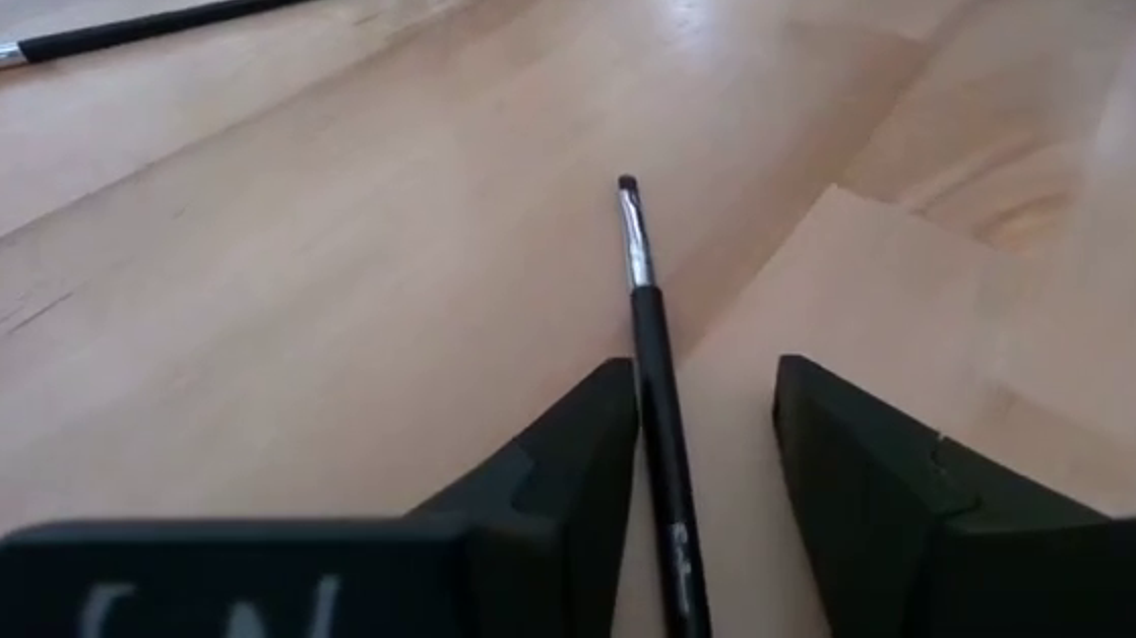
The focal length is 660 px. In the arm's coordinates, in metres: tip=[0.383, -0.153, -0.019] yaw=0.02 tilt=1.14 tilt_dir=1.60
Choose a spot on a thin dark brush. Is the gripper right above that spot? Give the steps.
Thin dark brush: pixel (647, 346)
Where the gripper would land: (708, 396)
Offset right in the image ~ -0.011 m
Offset up in the image ~ 0.007 m
Image right, in the arm's axes = (cos(yaw), sin(yaw)) = (cos(0.02), sin(0.02)) = (1.000, 0.020)
Image up, in the arm's axes = (-sin(yaw), cos(yaw)) = (-0.020, 1.000)
Move = offset right * image right + offset up * image up = -0.011 * (1.000, 0.020) + 0.007 * (-0.020, 1.000) = (-0.011, 0.007) m
New position = tip + move = (0.383, -0.153) + (-0.011, 0.007) = (0.372, -0.146) m
Distance to move = sqrt((-0.011)**2 + 0.007**2) = 0.013 m
Lined up (within 0.02 m)? 0.013 < 0.02, so yes
